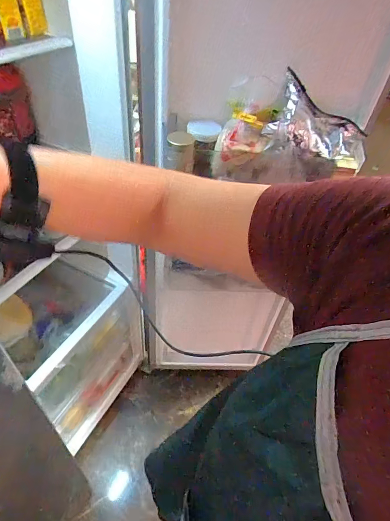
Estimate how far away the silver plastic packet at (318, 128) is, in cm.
68.5
